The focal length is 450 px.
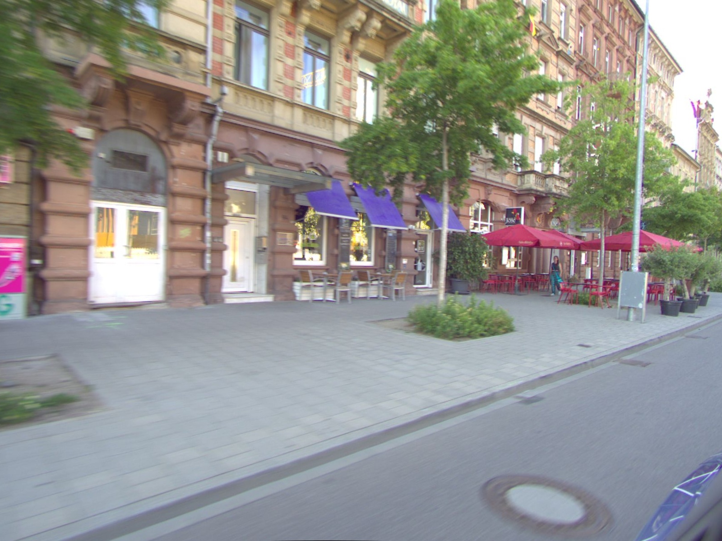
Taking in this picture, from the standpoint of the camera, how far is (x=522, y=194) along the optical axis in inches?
861

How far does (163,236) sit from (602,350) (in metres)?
9.04

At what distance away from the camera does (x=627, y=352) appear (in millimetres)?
8335

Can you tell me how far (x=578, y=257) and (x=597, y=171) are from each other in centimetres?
1344

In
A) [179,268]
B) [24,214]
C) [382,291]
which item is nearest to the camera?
[24,214]

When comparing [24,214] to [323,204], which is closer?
[24,214]

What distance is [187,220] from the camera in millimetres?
9987

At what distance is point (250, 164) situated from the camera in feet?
30.8

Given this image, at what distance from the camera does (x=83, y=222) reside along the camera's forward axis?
27.9 feet

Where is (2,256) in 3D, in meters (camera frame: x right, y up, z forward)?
(-6.16, 0.23, 7.28)

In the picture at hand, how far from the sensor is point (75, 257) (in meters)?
8.44

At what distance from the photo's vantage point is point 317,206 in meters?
11.9

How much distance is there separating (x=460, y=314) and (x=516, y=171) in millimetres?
15099

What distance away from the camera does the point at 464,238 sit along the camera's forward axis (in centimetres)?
1762

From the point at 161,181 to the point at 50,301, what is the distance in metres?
3.33

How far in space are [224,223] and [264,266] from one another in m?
1.58

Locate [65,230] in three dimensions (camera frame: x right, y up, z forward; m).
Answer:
(-5.73, 0.75, 8.28)

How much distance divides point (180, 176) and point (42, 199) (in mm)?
2740

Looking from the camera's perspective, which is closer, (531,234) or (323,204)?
(323,204)

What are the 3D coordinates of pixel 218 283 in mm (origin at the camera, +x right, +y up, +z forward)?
(-3573, -316, 10968)

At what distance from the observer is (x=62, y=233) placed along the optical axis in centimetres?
823

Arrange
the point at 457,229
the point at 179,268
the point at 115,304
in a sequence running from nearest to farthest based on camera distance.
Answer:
the point at 115,304, the point at 179,268, the point at 457,229

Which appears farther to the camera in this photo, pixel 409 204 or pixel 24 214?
pixel 409 204
